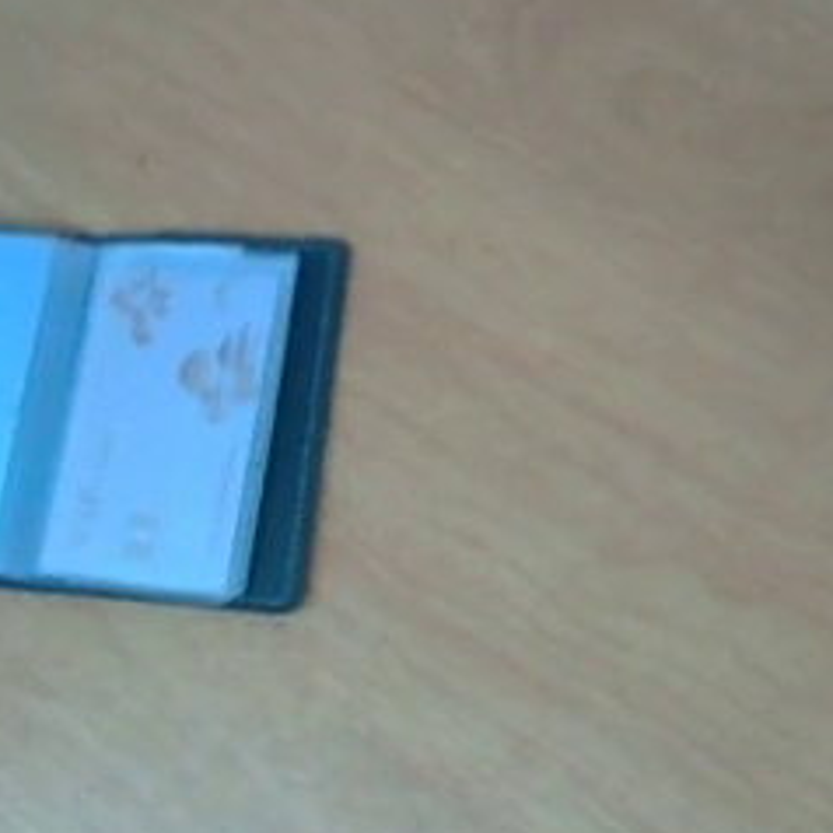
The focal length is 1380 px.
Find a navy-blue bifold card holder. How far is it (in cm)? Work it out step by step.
Position in the image: (33, 407)
Opposite edges: (32, 586), (65, 237)
Apparent size = √((65 - 32)² + (586 - 237)²) = 351 px
True size ≈ 9.8 cm
Depth = focal length × true size / apparent size = 1380 × 9.8 / 351 = 38.5 cm
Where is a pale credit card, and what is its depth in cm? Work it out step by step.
Position in the image: (173, 397)
Opposite edges: (137, 594), (198, 246)
Apparent size = √((198 - 137)² + (594 - 246)²) = 353 px
True size ≈ 9.7 cm
Depth = focal length × true size / apparent size = 1380 × 9.7 / 353 = 37.9 cm
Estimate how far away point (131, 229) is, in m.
0.406
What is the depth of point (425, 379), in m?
0.373
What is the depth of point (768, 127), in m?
0.377
